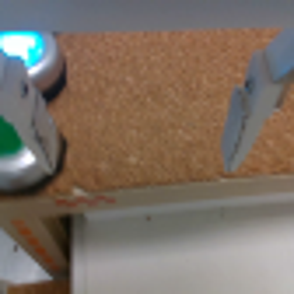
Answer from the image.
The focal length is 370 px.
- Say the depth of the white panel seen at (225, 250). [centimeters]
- 39.0 centimetres
